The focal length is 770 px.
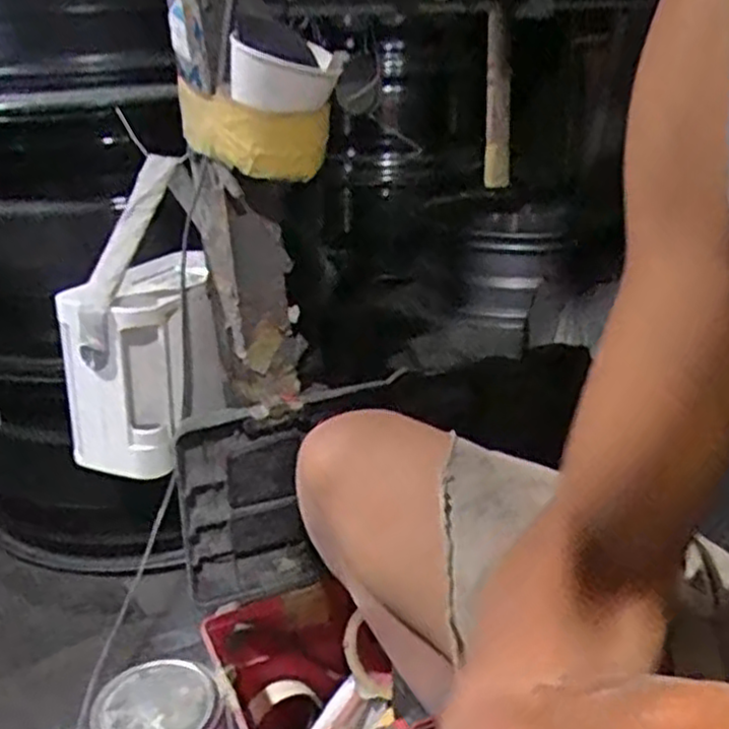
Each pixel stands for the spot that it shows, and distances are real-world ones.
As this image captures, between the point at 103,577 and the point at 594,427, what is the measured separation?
2.689 ft

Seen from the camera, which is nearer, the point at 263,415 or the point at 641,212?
the point at 641,212

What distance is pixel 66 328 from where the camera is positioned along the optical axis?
24.39 inches

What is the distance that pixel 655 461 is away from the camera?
1.058 feet

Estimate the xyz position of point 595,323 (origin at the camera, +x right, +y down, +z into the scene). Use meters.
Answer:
(0.360, -0.064, 1.197)

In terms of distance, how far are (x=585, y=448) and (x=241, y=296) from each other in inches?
14.20

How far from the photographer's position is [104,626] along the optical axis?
2.949 feet

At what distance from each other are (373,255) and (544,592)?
1.242 m

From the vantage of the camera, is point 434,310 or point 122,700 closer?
point 122,700

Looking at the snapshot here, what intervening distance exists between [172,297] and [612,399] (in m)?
0.414

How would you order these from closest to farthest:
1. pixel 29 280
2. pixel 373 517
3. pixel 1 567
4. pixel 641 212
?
pixel 641 212
pixel 373 517
pixel 29 280
pixel 1 567

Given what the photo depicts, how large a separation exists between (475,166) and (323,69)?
1.114 meters

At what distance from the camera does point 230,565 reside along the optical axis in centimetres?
72.6

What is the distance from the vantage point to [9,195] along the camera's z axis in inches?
30.96

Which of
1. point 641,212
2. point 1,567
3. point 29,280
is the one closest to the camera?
point 641,212

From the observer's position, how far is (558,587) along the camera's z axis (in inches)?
13.68

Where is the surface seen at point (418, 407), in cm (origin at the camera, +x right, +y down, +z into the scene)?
(5.0, 4.0, 70.7)

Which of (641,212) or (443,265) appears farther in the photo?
(443,265)

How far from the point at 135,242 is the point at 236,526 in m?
0.260

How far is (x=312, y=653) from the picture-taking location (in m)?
0.750

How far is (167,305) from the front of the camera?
2.066 ft

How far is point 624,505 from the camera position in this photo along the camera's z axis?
13.12 inches

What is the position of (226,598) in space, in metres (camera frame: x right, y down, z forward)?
(-0.130, 0.221, 0.723)
